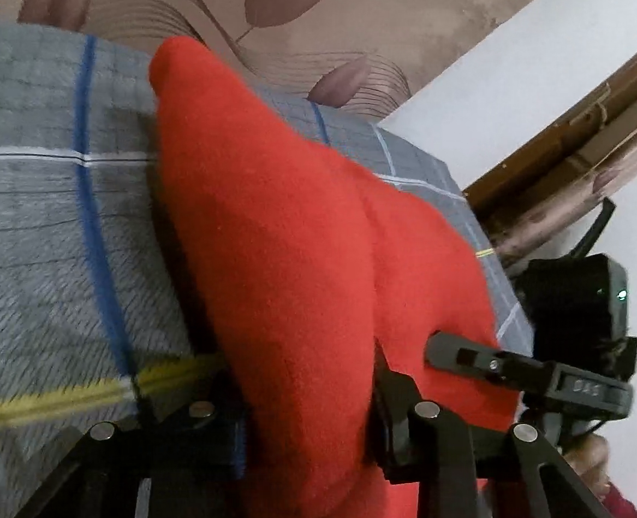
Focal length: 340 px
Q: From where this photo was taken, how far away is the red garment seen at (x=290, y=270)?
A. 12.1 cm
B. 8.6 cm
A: B
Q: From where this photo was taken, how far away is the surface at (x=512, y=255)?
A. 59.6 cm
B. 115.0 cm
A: B
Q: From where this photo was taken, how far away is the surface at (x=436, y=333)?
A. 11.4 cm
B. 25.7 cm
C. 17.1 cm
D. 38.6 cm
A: C
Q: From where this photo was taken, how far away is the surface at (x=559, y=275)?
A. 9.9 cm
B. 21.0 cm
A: B
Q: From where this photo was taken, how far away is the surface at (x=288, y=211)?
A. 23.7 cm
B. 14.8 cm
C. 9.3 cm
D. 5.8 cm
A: C
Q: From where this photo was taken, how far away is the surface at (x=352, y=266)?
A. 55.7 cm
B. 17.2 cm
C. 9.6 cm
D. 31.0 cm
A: C
